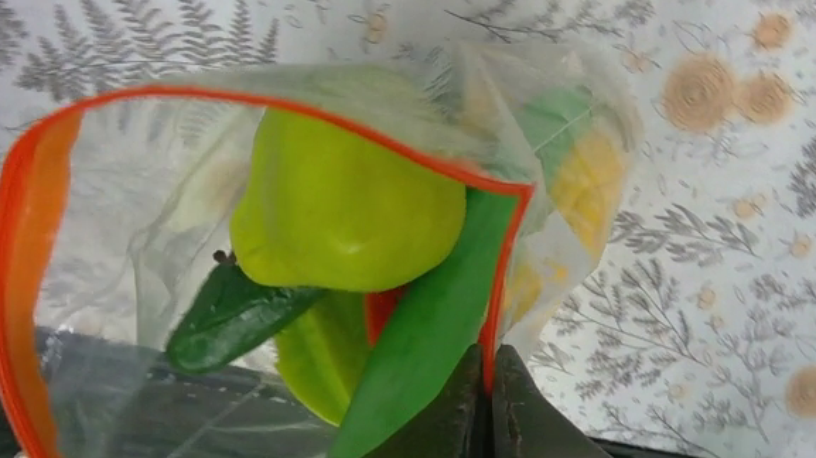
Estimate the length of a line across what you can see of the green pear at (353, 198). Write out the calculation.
Real size ≈ 4.6 cm
Edge pixels: (327, 287), (370, 142)
Size in pixels = √((370 - 327)² + (287 - 142)²) = 151 px
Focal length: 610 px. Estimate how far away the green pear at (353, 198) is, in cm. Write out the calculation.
Depth = focal length × real size / size in pixels = 610 × 4.6 / 151 = 18.6 cm
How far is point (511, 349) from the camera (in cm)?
13.7
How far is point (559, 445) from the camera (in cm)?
8.5
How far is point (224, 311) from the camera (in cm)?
21.9
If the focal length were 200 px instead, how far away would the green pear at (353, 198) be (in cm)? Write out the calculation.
Depth = focal length × real size / size in pixels = 200 × 4.6 / 151 = 6.1 cm
